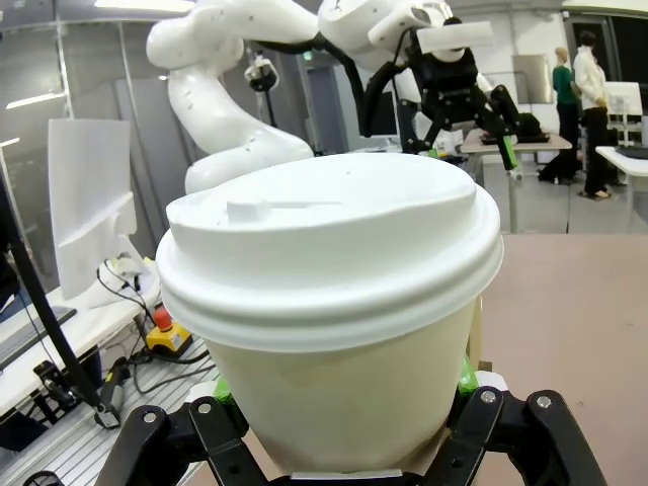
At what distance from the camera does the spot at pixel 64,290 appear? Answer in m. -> 0.63m.
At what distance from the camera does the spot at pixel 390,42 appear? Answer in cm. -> 37cm.
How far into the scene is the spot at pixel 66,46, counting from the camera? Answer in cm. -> 241cm.
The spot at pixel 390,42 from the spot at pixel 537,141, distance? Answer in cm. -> 161cm.
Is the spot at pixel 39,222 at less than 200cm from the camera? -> No.
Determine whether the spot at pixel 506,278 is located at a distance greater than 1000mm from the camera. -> No.
